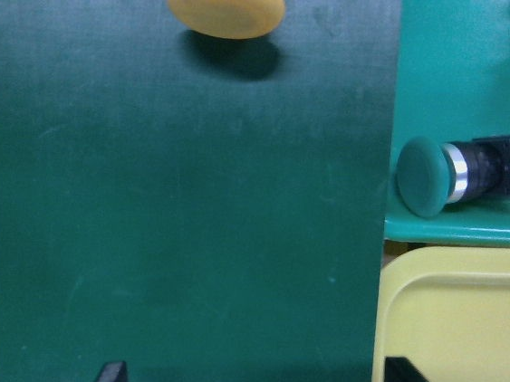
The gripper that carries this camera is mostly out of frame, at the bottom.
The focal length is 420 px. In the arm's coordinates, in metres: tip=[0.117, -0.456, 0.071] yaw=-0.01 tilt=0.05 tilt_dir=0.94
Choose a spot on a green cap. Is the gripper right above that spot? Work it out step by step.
Green cap: pixel (423, 176)
Going straight down, the gripper lands at: (251, 362)
Offset right in the picture ≈ 0.085 m
Offset up in the picture ≈ 0.072 m
Picture right, in the arm's axes = (cos(yaw), sin(yaw)) = (cos(-0.01), sin(-0.01)) = (1.000, -0.010)
Picture up, in the arm's axes = (-sin(yaw), cos(yaw)) = (0.010, 1.000)
Move = offset right × picture right + offset up × picture up = 0.085 × (1.000, -0.010) + 0.072 × (0.010, 1.000) = (0.086, 0.071) m
New position = tip + move = (0.117, -0.456) + (0.086, 0.071) = (0.203, -0.385) m
Length of the move = √(0.086² + 0.071²) = 0.112 m
Lined up (within 0.02 m)? 0.112 ≥ 0.02, so no
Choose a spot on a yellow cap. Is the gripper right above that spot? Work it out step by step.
Yellow cap: pixel (225, 17)
Going straight down, the gripper lands at: (251, 362)
Offset right in the picture ≈ -0.009 m
Offset up in the picture ≈ 0.123 m
Picture right, in the arm's axes = (cos(yaw), sin(yaw)) = (cos(-0.01), sin(-0.01)) = (1.000, -0.010)
Picture up, in the arm's axes = (-sin(yaw), cos(yaw)) = (0.010, 1.000)
Move = offset right × picture right + offset up × picture up = -0.009 × (1.000, -0.010) + 0.123 × (0.010, 1.000) = (-0.008, 0.123) m
New position = tip + move = (0.117, -0.456) + (-0.008, 0.123) = (0.109, -0.333) m
Length of the move = √((-0.008)² + 0.123²) = 0.123 m
Lined up (within 0.02 m)? 0.123 ≥ 0.02, so no
